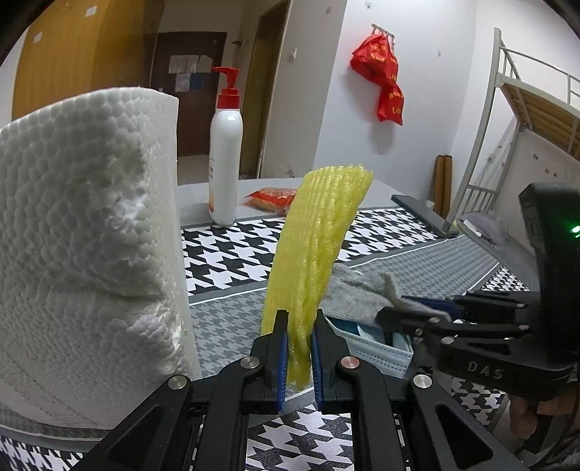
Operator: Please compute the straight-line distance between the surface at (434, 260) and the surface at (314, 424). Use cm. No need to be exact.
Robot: Approximately 29 cm.
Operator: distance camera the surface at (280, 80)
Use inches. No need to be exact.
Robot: Approximately 64 in.
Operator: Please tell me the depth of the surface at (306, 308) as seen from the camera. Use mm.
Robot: Approximately 94 mm.
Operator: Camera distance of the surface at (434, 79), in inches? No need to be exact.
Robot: Approximately 53 in.
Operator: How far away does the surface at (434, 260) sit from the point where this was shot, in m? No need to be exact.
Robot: Approximately 0.31 m.
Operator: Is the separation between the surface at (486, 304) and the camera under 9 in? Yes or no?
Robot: Yes.
